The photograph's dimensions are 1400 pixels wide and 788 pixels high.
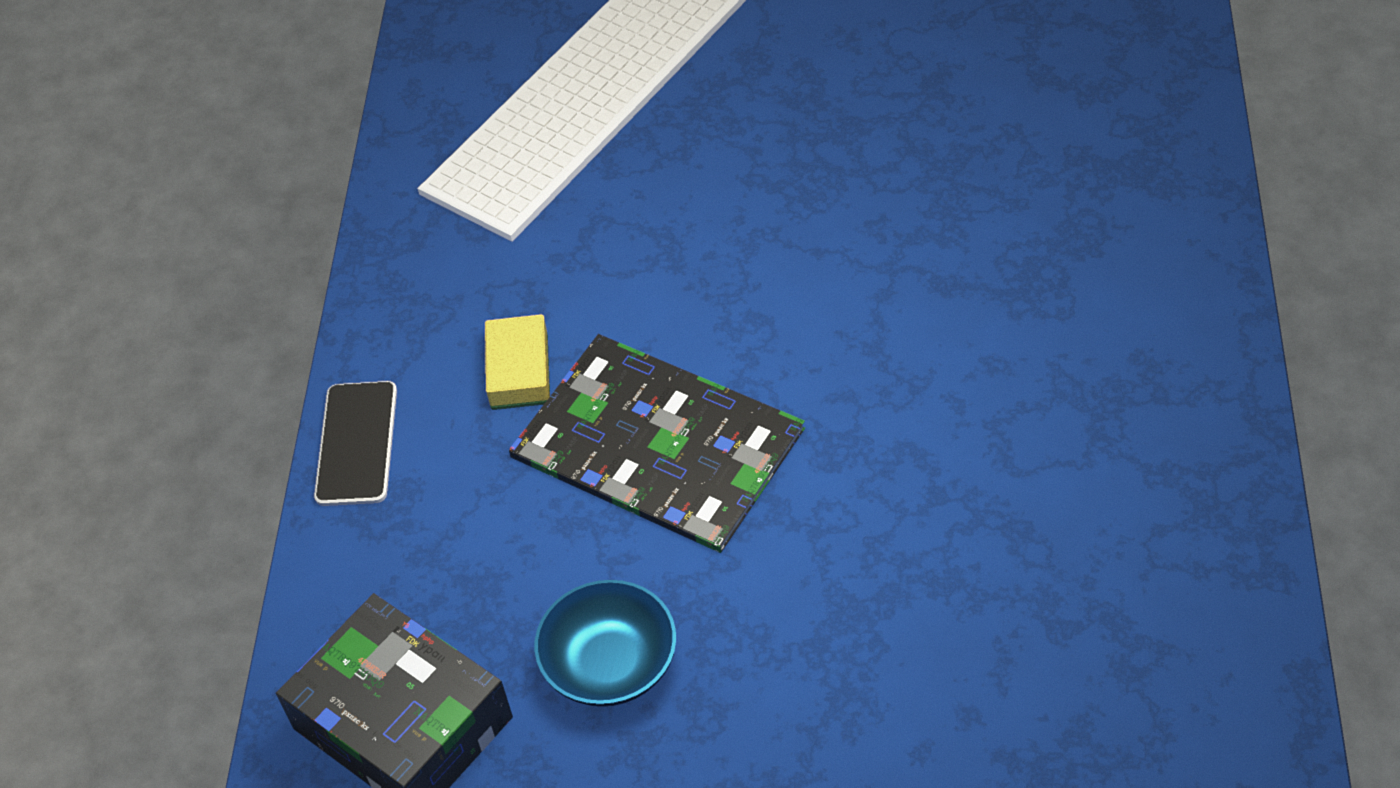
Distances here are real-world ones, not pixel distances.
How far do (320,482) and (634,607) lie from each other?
0.350m

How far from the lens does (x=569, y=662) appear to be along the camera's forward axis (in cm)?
188.5

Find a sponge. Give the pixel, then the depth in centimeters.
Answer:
(517, 362), 206.6 centimeters

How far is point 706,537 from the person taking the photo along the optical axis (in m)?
1.946

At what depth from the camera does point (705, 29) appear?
2.361 meters

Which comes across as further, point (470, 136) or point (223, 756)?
point (223, 756)

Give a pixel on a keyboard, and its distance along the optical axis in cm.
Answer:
[571, 110], 229.6 cm

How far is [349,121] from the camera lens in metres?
3.650

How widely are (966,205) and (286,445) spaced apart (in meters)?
1.417

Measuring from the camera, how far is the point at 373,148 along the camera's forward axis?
7.576ft

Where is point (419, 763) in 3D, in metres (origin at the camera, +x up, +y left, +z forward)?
(-0.313, 0.238, 1.764)

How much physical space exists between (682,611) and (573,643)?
104mm

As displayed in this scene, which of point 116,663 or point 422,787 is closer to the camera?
point 422,787

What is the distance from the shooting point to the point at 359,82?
12.166 ft

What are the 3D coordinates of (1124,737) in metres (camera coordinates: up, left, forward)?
(-0.297, -0.367, 1.800)

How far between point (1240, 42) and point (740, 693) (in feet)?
7.012

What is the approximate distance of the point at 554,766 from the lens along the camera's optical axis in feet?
5.998

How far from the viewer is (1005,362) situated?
205.7 cm

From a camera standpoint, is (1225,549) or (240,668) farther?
(240,668)
